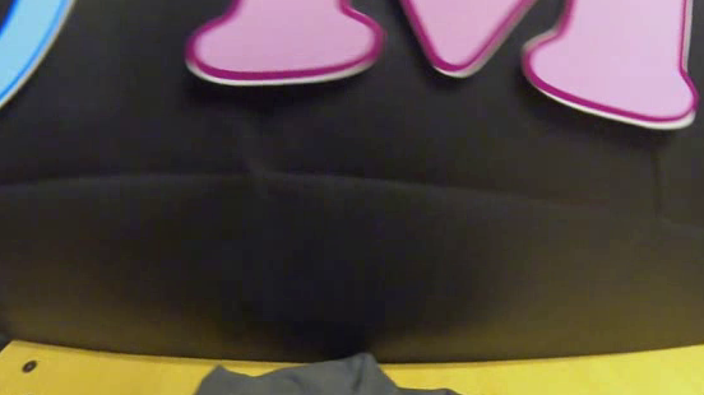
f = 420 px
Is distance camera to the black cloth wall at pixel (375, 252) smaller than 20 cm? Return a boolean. False
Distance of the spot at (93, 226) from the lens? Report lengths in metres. 0.308 m.
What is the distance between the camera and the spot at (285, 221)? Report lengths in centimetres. 30.4 cm.
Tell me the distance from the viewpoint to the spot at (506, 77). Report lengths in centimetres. 24.3 cm.
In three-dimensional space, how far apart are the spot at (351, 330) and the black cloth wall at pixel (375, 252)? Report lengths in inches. 4.2 in.
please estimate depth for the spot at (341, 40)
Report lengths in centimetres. 24.0 cm.
